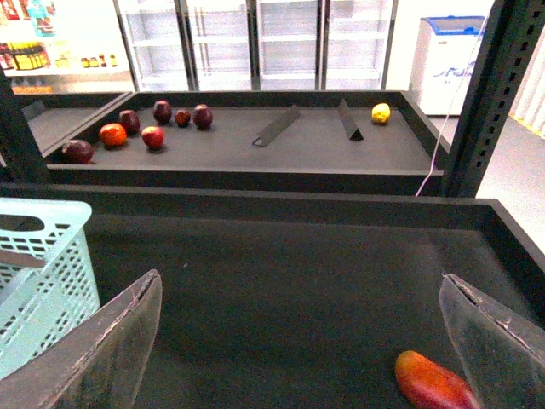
Operator: How far forward until the jaws are level with the basket near (43, 273)? (in centimeters) Roughly is fine. Digits only.
Robot: 24
Operator: Sideways move to line up with the basket near (43, 273), please. (in centimeters) Roughly is fine.
Robot: 29 to the left
